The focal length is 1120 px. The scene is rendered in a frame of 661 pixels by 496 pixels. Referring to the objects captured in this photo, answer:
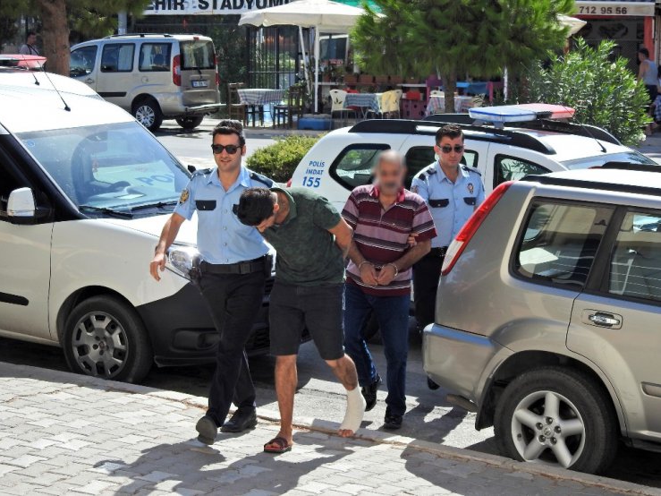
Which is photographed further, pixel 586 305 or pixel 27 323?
pixel 27 323

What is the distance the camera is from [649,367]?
208 inches

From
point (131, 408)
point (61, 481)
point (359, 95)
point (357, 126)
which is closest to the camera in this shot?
point (61, 481)

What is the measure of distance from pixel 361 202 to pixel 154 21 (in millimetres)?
27175

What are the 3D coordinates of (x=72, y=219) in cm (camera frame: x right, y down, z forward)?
(-173, -19, 755)

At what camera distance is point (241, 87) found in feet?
88.7

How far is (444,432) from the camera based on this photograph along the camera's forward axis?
22.1ft

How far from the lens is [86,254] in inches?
293

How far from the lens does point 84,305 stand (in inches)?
292

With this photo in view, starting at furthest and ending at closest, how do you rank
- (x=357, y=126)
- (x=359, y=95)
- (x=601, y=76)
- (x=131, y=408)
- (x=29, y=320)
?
(x=359, y=95)
(x=601, y=76)
(x=357, y=126)
(x=29, y=320)
(x=131, y=408)

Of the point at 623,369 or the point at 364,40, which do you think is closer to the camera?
the point at 623,369

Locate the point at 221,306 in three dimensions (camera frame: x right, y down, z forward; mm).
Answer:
(-599, 321, 6168)

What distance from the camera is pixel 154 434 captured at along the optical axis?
20.0 ft

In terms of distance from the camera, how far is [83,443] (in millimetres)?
5878

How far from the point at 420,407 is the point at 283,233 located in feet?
6.56

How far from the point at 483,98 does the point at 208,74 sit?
6.78 metres

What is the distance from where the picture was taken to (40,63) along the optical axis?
31.6 ft

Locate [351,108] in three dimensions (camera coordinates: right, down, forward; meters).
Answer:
(0.45, -3.04, 24.55)

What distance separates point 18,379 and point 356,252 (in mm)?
2370

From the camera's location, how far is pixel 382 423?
680 centimetres

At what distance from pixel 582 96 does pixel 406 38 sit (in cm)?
253

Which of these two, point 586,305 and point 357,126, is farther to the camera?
point 357,126

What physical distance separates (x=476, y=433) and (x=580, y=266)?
1.54 meters
